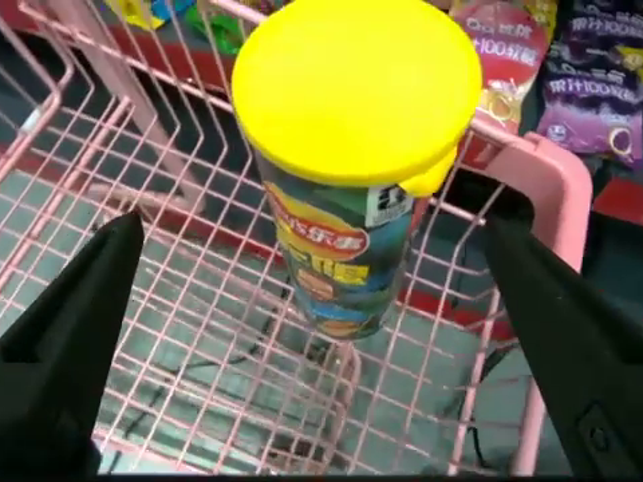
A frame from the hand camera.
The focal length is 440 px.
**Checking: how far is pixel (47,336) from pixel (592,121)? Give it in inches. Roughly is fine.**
21

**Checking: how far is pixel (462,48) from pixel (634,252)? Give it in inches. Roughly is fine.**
38

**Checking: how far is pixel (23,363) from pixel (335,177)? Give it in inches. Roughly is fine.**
3

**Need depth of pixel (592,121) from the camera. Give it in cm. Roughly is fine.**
48

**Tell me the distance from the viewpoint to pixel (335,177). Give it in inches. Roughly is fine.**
4

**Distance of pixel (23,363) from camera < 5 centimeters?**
no

